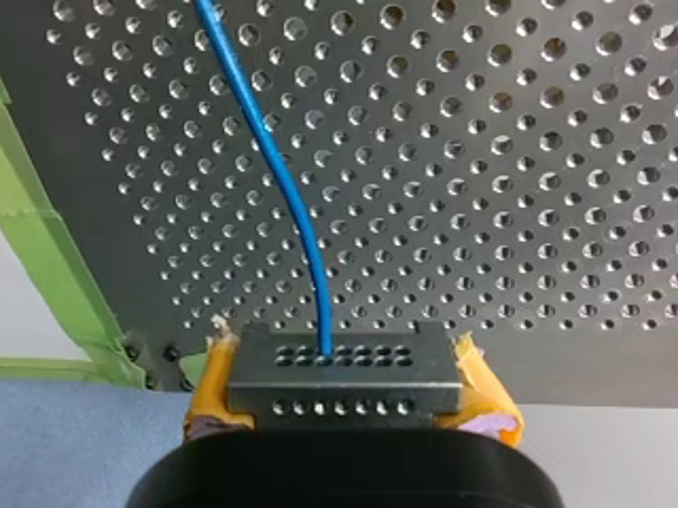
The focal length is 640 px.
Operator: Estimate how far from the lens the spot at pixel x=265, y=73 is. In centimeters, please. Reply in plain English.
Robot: Seen from the camera, the spot at pixel x=265, y=73 lies at a depth of 27.9 cm.
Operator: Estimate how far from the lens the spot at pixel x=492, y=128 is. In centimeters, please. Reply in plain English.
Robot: Seen from the camera, the spot at pixel x=492, y=128 lies at a depth of 27.7 cm.
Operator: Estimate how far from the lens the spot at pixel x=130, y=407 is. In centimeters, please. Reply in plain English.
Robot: Seen from the camera, the spot at pixel x=130, y=407 lies at a depth of 49.3 cm.
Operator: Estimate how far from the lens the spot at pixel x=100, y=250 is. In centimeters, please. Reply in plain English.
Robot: Seen from the camera, the spot at pixel x=100, y=250 lies at a depth of 36.8 cm.
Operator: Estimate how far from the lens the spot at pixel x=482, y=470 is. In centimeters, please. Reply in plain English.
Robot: Seen from the camera, the spot at pixel x=482, y=470 lies at a depth of 7.8 cm.
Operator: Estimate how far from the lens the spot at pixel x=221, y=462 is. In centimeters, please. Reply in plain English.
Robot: Seen from the camera, the spot at pixel x=221, y=462 lies at a depth of 7.9 cm.
